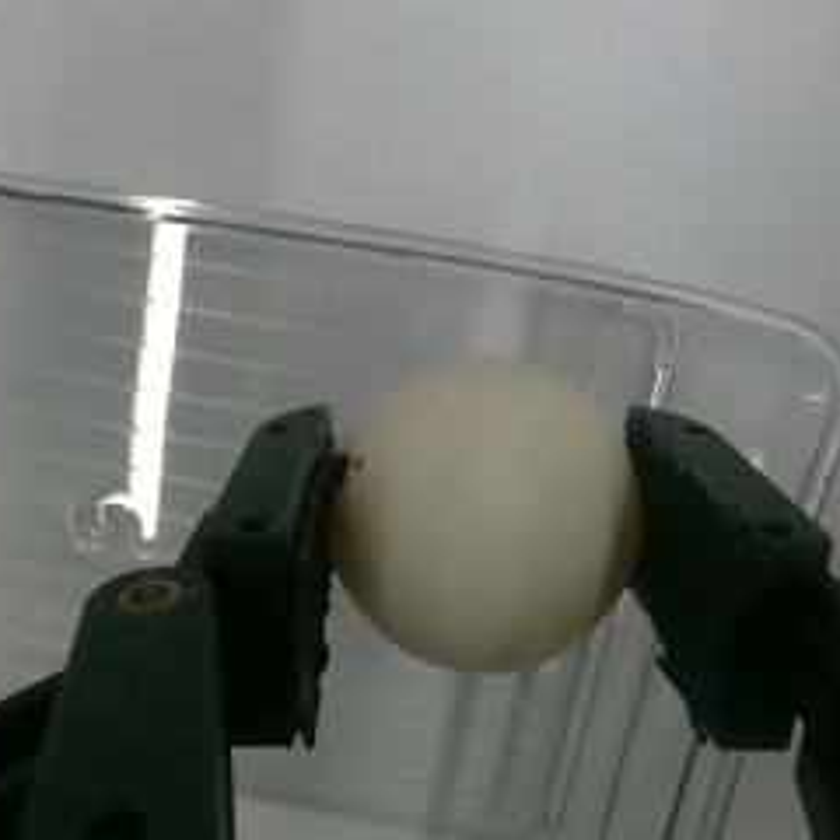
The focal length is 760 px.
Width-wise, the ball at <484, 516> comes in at 3 cm.
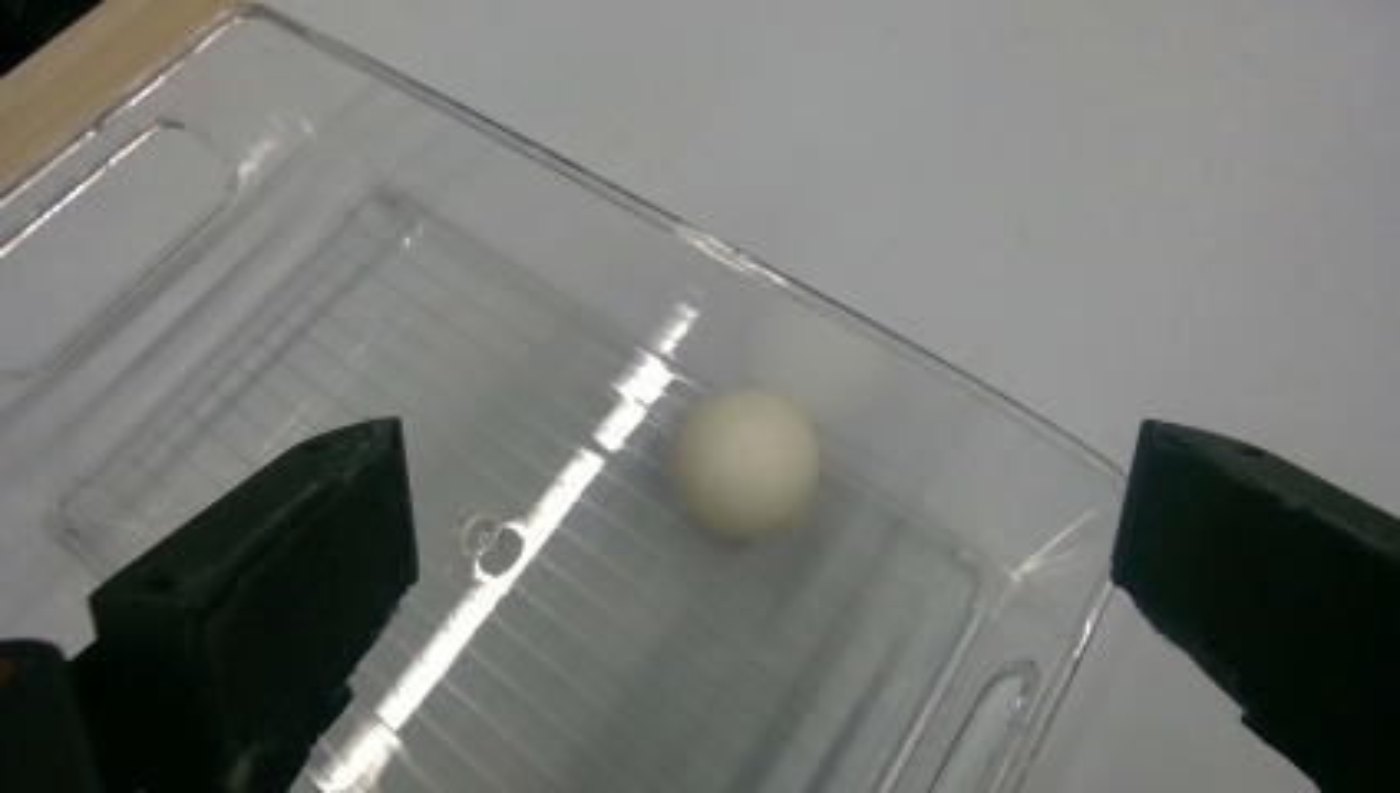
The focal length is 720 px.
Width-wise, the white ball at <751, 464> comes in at 4 cm.
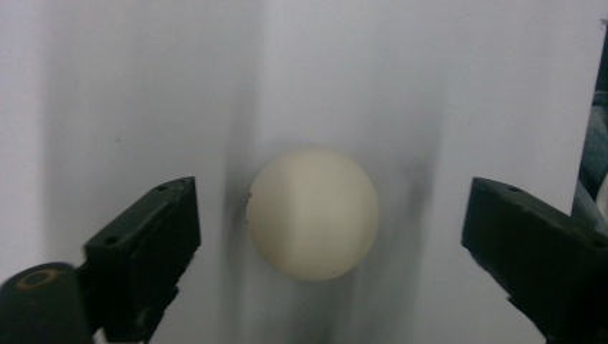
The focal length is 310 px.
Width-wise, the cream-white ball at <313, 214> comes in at 4 cm.
